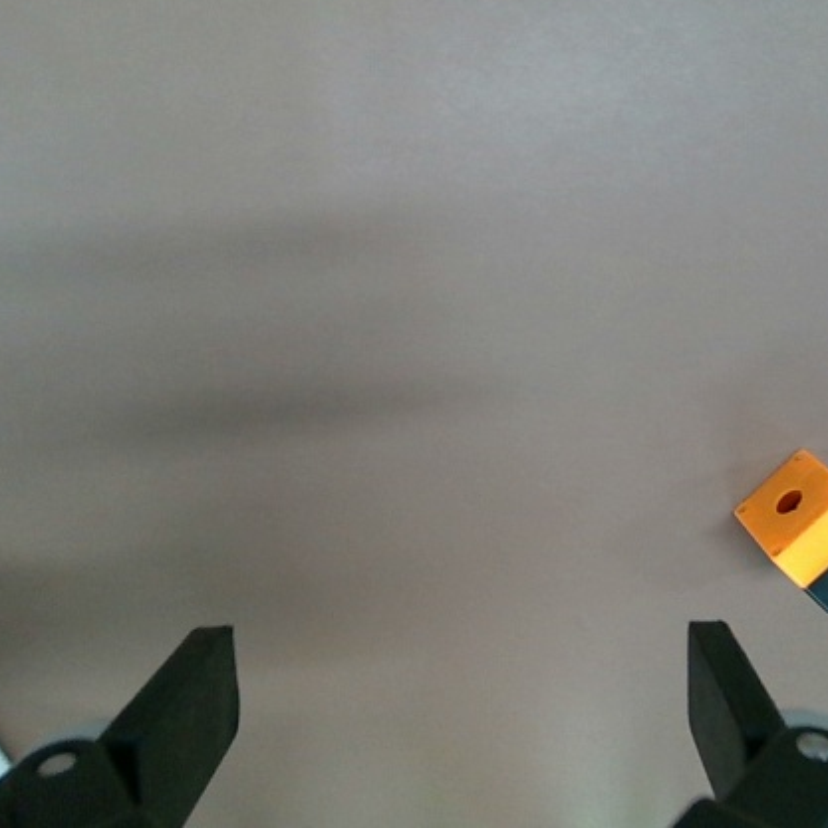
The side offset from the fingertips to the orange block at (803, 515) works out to 211 mm to the right.
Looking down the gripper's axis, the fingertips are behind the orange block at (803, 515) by 347 mm.
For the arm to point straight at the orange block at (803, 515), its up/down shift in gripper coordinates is 91 mm down.
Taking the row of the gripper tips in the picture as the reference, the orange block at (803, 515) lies above it.
